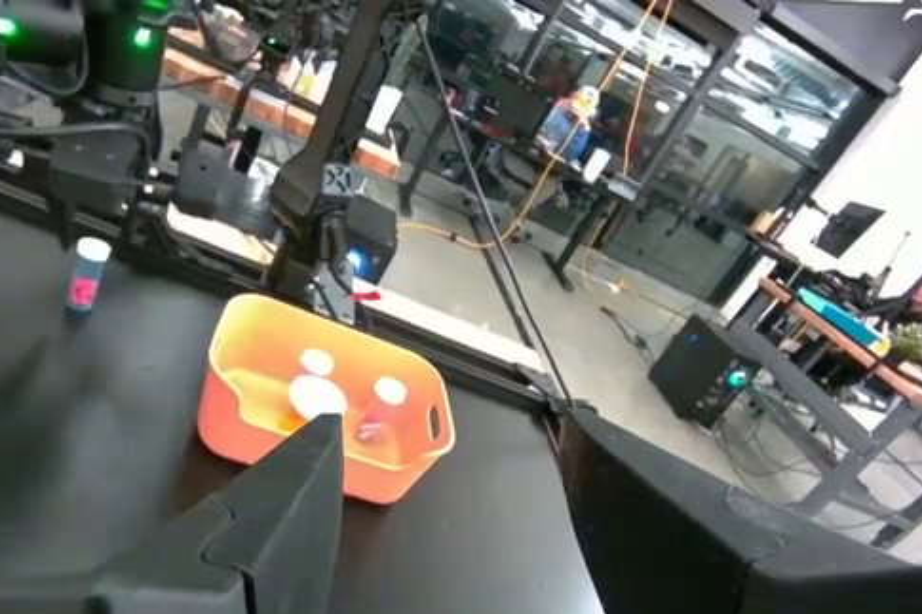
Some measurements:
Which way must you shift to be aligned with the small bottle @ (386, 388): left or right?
left
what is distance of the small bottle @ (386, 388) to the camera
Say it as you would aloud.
fifty-three centimetres
